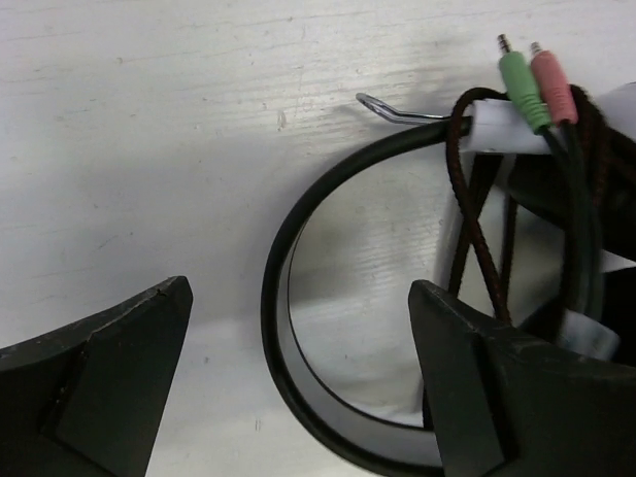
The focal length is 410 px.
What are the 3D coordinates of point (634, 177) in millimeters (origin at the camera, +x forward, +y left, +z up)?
(140, -109, 21)

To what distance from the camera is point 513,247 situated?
0.692ft

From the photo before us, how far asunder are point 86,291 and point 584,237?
0.202 meters

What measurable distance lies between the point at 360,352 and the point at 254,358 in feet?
0.180

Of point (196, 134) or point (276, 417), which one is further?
point (276, 417)

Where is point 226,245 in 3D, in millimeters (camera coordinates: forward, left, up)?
(190, 43, -3)

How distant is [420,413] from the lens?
0.732 feet

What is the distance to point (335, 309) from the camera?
20.4cm

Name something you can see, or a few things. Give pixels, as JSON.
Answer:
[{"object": "thin cable", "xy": [475, 229]}]

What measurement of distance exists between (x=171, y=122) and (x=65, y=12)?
58mm

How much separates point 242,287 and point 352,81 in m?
0.109

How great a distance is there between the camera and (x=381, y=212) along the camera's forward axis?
0.649 ft

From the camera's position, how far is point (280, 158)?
0.186 meters

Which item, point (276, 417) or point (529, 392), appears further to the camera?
point (276, 417)

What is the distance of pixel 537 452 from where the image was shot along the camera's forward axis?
0.068 m

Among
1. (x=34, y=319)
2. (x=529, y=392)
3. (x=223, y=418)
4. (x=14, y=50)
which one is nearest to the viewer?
(x=529, y=392)

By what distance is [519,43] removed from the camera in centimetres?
19.1

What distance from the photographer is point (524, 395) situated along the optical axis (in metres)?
0.068
